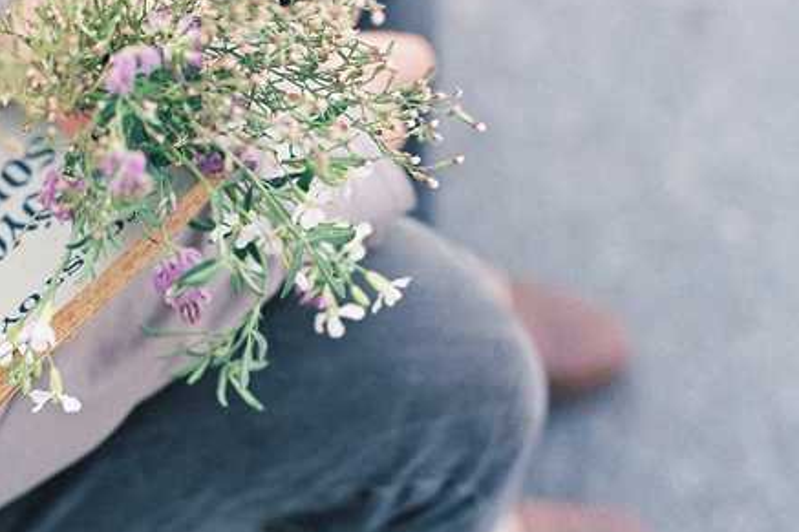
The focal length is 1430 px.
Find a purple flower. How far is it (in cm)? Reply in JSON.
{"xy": [172, 289], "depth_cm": 57.1}
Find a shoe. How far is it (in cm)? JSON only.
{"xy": [571, 337], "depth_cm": 108.8}
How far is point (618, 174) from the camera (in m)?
1.166
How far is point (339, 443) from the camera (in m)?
0.744
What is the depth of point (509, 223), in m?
1.161
